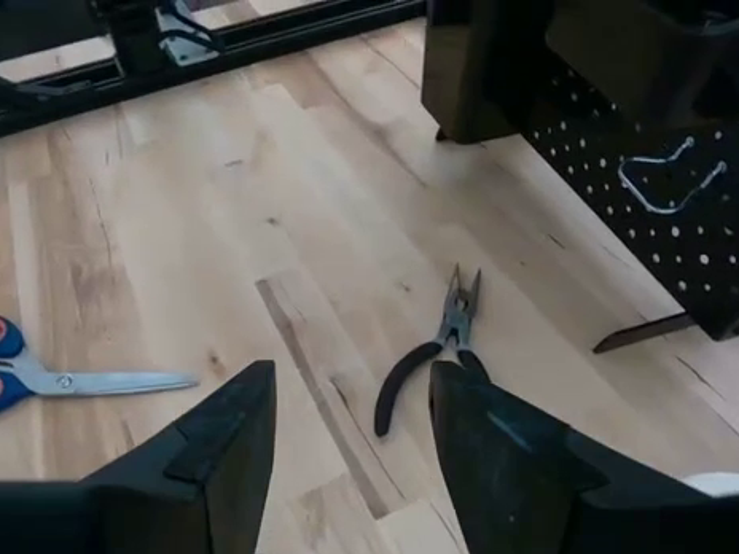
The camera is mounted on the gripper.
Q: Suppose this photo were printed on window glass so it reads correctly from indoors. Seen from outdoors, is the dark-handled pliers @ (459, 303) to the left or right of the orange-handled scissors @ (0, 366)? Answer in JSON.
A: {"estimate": "left"}
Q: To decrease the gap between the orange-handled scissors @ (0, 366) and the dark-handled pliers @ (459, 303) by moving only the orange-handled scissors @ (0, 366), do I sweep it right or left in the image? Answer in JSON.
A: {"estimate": "right"}
